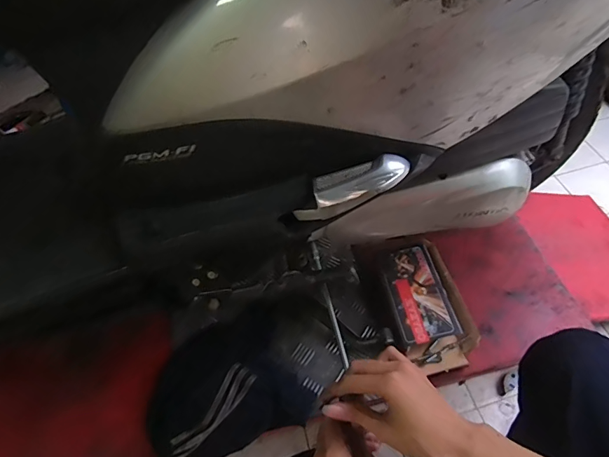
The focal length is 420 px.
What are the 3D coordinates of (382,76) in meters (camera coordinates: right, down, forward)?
(0.071, -0.136, 0.367)

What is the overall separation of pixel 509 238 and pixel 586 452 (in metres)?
0.53

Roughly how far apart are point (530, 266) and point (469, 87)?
1.963 feet

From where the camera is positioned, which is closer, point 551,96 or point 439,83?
point 439,83

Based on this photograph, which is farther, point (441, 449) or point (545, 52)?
point (545, 52)

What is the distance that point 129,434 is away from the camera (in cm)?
81.9

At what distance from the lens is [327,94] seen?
1.243ft

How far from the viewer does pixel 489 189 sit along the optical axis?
1.975ft

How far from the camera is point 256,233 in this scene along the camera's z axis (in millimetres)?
492

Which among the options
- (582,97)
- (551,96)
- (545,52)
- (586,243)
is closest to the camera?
(545,52)

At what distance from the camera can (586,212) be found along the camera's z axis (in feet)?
4.09

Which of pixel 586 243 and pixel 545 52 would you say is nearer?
pixel 545 52

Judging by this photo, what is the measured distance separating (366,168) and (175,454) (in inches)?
22.19

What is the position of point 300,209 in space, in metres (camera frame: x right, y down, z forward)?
(-0.003, -0.021, 0.465)

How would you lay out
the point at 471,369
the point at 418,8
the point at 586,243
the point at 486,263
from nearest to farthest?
the point at 418,8 < the point at 471,369 < the point at 486,263 < the point at 586,243

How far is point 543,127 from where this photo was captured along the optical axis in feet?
1.80

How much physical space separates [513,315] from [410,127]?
53.9cm

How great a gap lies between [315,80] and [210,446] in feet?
2.03

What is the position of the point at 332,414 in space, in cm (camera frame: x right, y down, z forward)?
(2.8, 18.0, 40.3)

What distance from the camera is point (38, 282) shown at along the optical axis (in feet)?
1.84

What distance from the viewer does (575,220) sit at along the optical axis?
3.942 ft

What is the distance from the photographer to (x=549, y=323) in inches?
30.16

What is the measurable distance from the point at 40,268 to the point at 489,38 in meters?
0.59
